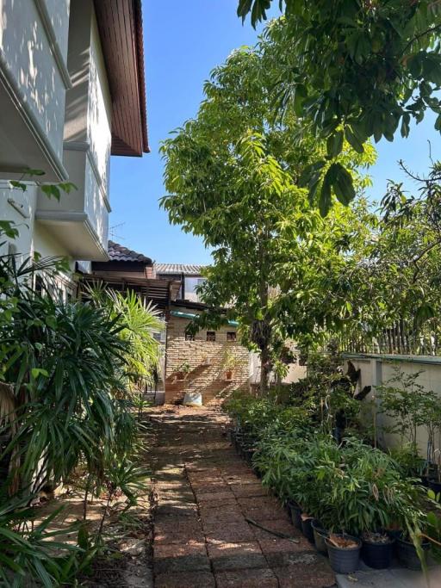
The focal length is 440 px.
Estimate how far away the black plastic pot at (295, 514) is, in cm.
418.8
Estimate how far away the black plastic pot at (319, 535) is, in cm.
366.4
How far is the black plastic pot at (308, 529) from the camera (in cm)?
391.1
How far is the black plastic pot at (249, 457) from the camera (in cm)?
657.8
